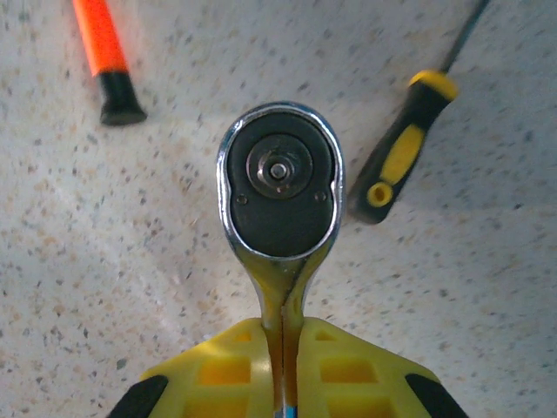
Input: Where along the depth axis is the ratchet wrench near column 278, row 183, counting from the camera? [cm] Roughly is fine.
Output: 7
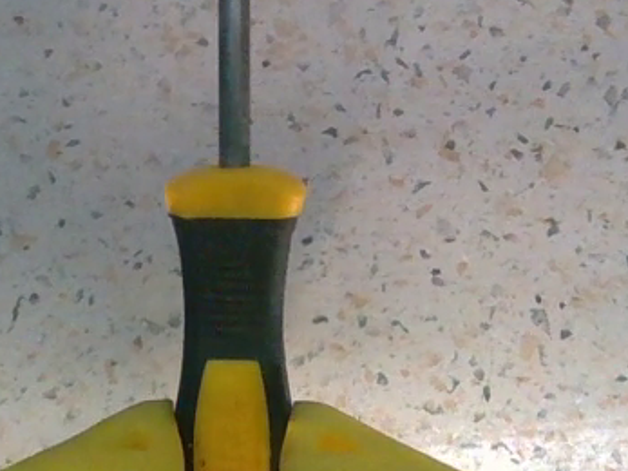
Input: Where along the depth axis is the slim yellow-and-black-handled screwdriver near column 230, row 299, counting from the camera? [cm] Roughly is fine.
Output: 8
